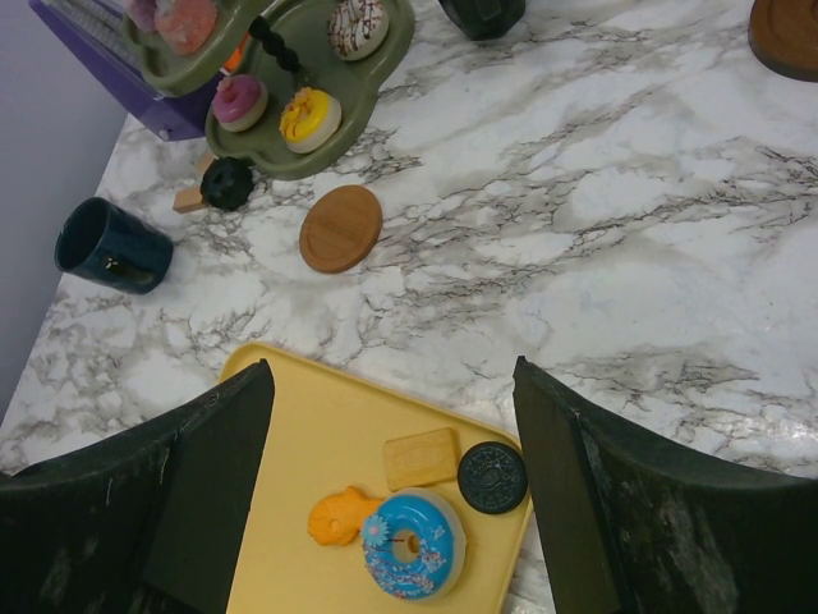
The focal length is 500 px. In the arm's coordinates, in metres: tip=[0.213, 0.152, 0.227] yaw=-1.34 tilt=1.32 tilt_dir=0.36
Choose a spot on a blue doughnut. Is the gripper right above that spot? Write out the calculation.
Blue doughnut: pixel (413, 536)
Where the gripper would land: (554, 457)
Offset right in the image: about -0.091 m
Offset up in the image: about -0.046 m
Image right, in the arm's axes = (cos(yaw), sin(yaw)) = (cos(-1.34), sin(-1.34)) = (0.229, -0.973)
Image up, in the arm's axes = (-sin(yaw), cos(yaw)) = (0.973, 0.229)
Move = offset right * image right + offset up * image up = -0.091 * (0.229, -0.973) + (-0.046) * (0.973, 0.229) = (-0.066, 0.078) m
Target = tip + move = (0.213, 0.152) + (-0.066, 0.078) = (0.147, 0.230) m
Distance to move = sqrt((-0.066)^2 + 0.078^2) = 0.102 m
Lined up (within 0.02 m)? 0.102 >= 0.02, so no
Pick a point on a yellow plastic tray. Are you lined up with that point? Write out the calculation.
Yellow plastic tray: pixel (334, 418)
Where the gripper would land: (554, 457)
Offset right in the image: about -0.172 m
Offset up in the image: about 0.041 m
Image right, in the arm's axes = (cos(yaw), sin(yaw)) = (cos(-1.34), sin(-1.34)) = (0.229, -0.973)
Image up, in the arm's axes = (-sin(yaw), cos(yaw)) = (0.973, 0.229)
Move = offset right * image right + offset up * image up = -0.172 * (0.229, -0.973) + 0.041 * (0.973, 0.229) = (0.001, 0.177) m
Target = tip + move = (0.213, 0.152) + (0.001, 0.177) = (0.214, 0.329) m
Distance to move = sqrt(0.001^2 + 0.177^2) = 0.177 m
Lined up (within 0.02 m)? 0.177 >= 0.02, so no
